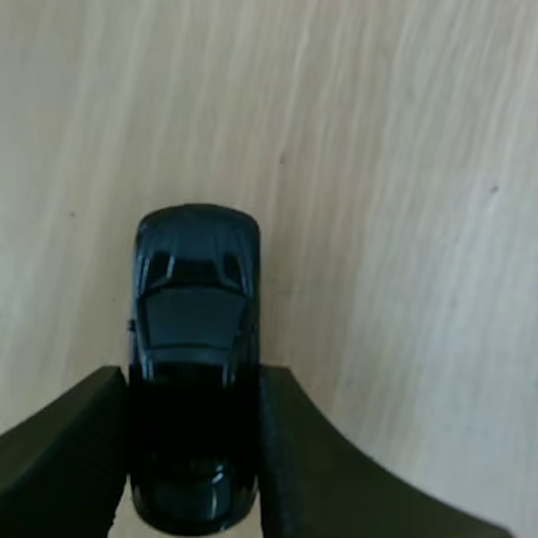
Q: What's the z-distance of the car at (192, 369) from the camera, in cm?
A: Roughly 10.8 cm from the viewpoint.
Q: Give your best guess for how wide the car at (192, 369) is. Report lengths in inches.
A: That'd be about 1.0 in.
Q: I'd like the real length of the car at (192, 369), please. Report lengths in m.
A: About 0.067 m, I think.
